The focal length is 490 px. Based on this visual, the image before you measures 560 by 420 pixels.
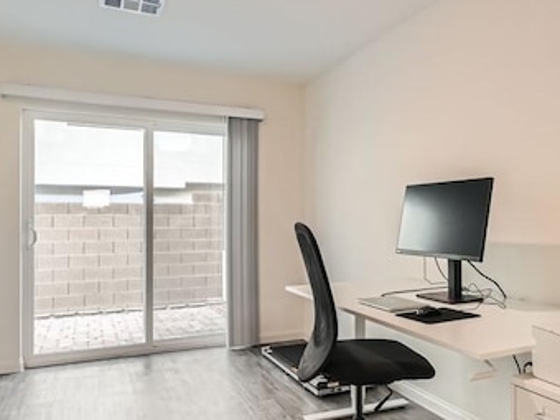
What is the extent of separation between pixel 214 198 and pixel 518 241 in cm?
284

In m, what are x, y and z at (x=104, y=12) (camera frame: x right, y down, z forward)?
(-1.05, -1.21, 3.13)

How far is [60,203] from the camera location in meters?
4.05

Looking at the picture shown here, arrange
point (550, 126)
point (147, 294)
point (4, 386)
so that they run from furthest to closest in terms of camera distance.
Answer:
point (147, 294), point (4, 386), point (550, 126)

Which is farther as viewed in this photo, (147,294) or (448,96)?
(147,294)

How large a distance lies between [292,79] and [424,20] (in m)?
1.75

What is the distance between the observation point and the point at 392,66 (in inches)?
125

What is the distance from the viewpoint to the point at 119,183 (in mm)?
4181

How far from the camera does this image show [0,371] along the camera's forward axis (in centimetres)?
376

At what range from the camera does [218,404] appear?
300cm

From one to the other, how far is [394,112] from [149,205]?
86.8 inches

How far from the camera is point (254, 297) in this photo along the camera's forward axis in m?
4.35

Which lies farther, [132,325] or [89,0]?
[132,325]

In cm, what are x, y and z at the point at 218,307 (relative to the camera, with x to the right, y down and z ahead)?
(-53, 88, 445)

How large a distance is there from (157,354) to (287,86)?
2.63 metres

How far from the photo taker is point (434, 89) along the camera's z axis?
276cm

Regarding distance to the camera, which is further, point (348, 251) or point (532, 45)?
point (348, 251)

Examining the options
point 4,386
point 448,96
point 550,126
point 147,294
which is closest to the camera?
point 550,126

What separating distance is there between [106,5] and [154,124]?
51.4 inches

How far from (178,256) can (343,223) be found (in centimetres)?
149

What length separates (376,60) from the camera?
3.37 metres

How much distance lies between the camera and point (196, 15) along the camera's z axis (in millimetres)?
3111

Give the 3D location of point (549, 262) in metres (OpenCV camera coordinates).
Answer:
(1.19, 0.23, 2.02)
